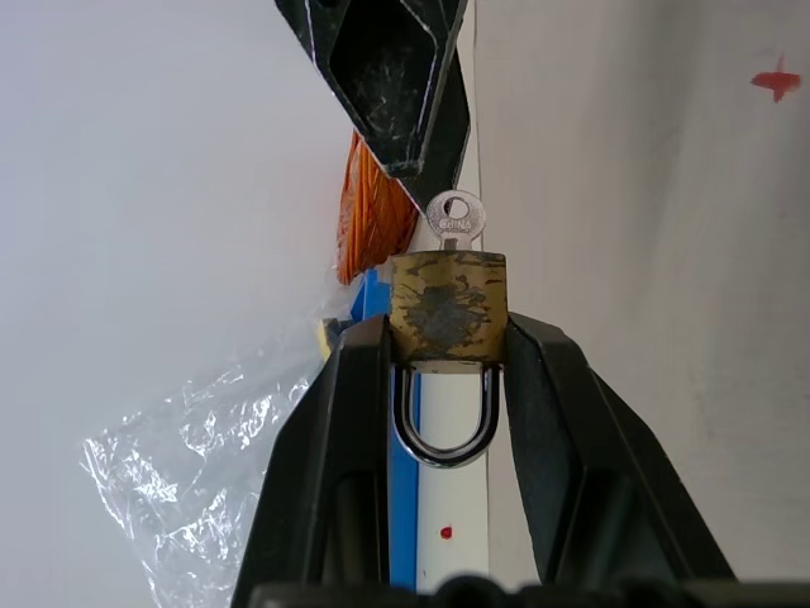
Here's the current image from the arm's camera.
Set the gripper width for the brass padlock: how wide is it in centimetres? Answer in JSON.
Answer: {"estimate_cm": 2.1}
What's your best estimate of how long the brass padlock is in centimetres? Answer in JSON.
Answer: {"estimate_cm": 5.6}
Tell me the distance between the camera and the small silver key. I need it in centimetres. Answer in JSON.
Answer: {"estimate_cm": 10.4}
